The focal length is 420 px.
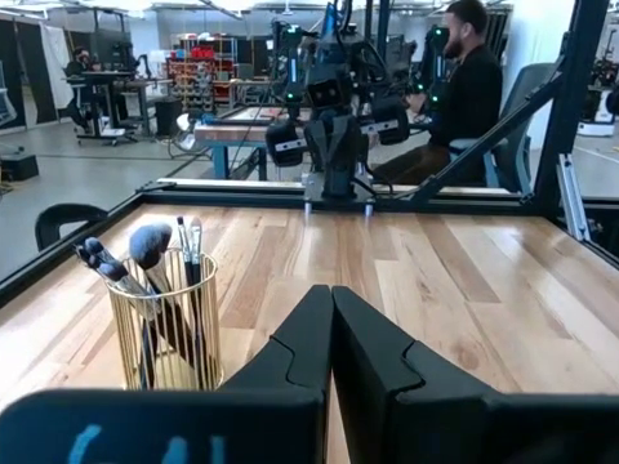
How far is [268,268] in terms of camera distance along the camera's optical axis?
20.71 inches

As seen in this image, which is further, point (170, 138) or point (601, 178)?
point (170, 138)

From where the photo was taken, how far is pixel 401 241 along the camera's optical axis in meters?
0.618

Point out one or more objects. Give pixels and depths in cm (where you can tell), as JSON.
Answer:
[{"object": "cup", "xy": [163, 328], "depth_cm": 27.7}, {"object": "person", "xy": [470, 77]}]

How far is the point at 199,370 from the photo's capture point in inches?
11.95

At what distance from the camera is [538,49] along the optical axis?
3961 millimetres

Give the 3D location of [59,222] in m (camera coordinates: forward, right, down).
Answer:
(0.597, -0.364, -0.014)

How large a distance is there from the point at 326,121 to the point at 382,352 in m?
0.509

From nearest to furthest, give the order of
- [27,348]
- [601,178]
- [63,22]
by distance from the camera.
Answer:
1. [27,348]
2. [601,178]
3. [63,22]

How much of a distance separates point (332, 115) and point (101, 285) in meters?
0.355

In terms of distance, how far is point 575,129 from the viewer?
0.658 meters

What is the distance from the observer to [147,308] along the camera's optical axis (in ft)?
0.877

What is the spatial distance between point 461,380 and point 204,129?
1.701 metres

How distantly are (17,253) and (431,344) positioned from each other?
8.331ft

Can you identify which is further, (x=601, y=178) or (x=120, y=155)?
(x=120, y=155)

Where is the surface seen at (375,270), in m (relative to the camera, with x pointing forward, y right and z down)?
(0.529, 0.083, 0.048)

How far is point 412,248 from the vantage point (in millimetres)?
598

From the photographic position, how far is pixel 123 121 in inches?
171.18
